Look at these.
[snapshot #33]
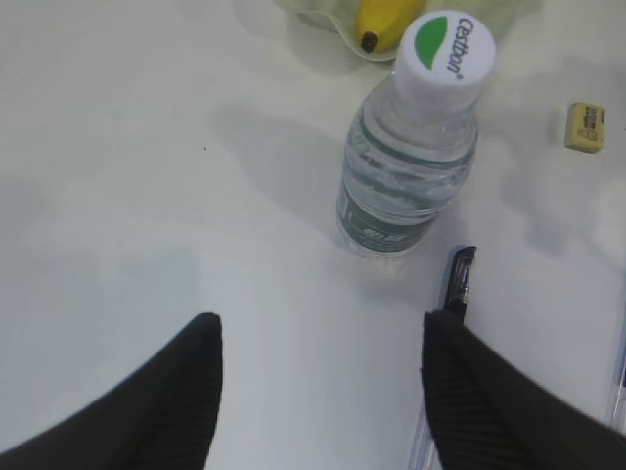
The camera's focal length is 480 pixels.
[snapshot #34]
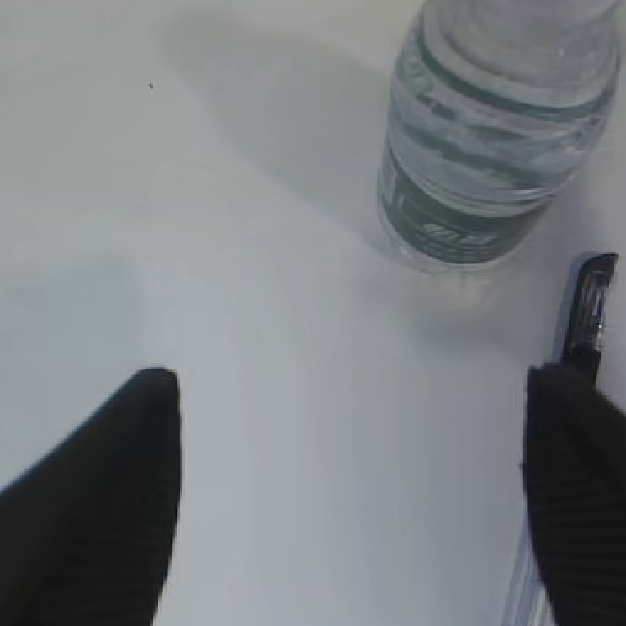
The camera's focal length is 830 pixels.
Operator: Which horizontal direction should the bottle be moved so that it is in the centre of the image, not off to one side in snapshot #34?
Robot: left
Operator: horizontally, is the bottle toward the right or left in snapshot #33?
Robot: right
